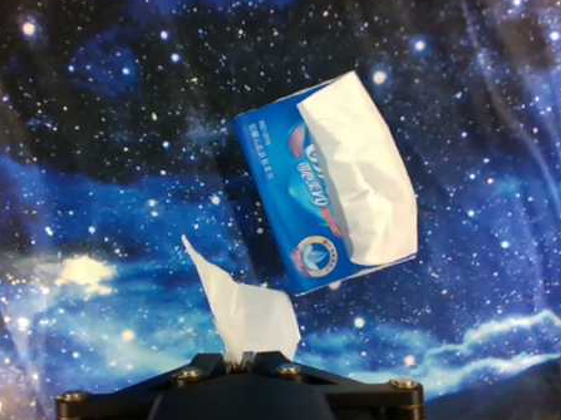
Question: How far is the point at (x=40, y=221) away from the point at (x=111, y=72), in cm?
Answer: About 13.0 cm, straight-line.

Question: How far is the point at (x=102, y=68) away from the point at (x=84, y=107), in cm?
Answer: About 3.3 cm, straight-line.

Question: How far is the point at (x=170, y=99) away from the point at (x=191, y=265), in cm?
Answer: About 13.2 cm, straight-line.

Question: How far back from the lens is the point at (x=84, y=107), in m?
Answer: The point at (x=84, y=107) sits about 0.429 m away.

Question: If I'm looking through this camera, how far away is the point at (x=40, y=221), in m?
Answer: Approximately 0.439 m.

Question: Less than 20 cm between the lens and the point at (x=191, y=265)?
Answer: No

